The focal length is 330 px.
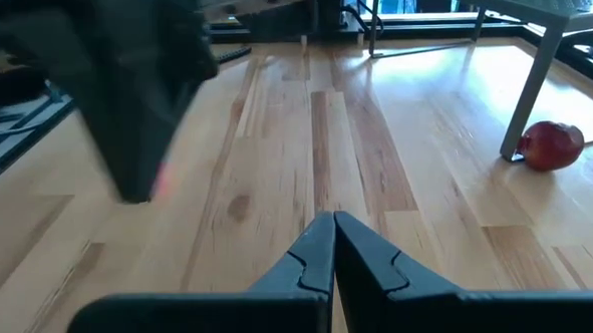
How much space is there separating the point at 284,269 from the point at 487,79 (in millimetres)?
516

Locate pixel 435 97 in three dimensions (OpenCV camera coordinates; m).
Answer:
(0.187, -0.092, 0.430)

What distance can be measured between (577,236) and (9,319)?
0.405 meters

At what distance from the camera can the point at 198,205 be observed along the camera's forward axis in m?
0.287

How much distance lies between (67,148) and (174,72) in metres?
0.293

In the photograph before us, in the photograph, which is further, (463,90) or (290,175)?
(463,90)

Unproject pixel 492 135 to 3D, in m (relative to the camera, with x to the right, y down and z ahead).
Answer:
(0.218, -0.034, 0.354)

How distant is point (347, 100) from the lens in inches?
16.94

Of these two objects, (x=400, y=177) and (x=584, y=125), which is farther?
(x=584, y=125)

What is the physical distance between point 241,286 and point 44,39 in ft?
0.568

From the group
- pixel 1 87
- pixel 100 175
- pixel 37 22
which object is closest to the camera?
pixel 37 22

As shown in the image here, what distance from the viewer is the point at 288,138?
1.193 ft

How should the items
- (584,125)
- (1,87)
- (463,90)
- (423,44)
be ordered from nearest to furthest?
1. (1,87)
2. (584,125)
3. (463,90)
4. (423,44)

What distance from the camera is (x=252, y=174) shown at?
31.8 cm

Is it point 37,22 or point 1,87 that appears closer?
point 37,22

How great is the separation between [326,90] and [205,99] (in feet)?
0.550

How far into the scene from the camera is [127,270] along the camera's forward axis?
237mm

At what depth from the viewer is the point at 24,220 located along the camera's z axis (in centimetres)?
28.2

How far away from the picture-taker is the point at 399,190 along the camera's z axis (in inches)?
11.47

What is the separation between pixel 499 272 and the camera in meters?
0.221

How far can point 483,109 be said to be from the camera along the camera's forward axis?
401 millimetres

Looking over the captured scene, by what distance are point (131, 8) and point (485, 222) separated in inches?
10.80

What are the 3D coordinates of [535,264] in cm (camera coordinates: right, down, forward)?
(17.1, 7.0, 22.5)
